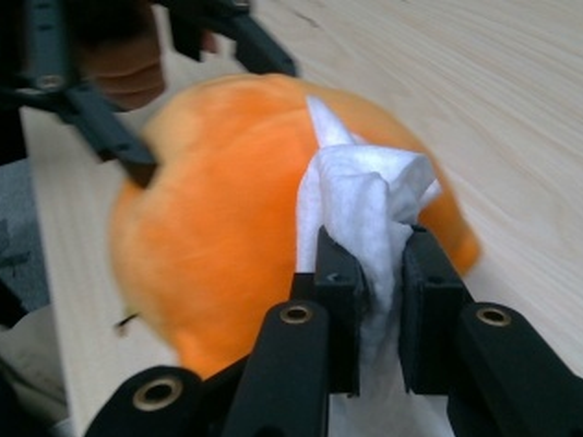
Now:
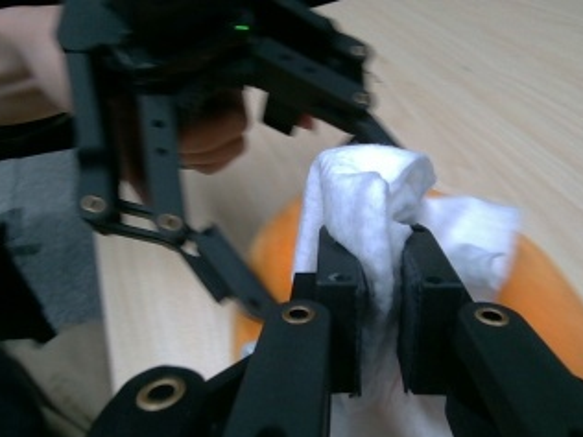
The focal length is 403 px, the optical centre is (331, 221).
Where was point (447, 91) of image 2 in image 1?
[384, 25]
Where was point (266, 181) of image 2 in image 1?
hidden
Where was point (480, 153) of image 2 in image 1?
[416, 79]
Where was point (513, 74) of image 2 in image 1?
[450, 0]
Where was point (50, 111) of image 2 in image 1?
out of view
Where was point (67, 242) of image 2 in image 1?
hidden
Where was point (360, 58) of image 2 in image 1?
out of view
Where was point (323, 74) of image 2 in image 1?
out of view
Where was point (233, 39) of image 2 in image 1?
out of view
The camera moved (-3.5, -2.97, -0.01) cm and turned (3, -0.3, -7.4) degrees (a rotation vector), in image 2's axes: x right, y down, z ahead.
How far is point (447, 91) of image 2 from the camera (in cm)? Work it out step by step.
Match in image 1: (384, 25)
Lens distortion: small
Corrected for the turn = (384, 25) rotated by (-3, 0.3, 7.4) degrees = (408, 59)
Parallax in x = 408 - 447 = -39 px
Pixels from centre = 408 - 331 = 77 px
Depth = (focal length * move right - pixels from centre * move ahead) / parallax = (403 * (-3.5) - 77 * (-0.01)) / (-39) = (-1410.5 - (-0.77)) / (-39) = -1409.73 / (-39) = 36.1 cm
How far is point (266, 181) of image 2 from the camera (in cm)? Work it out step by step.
Match in image 1: hidden, so can't triangulate
Depth ~ 29.7 cm
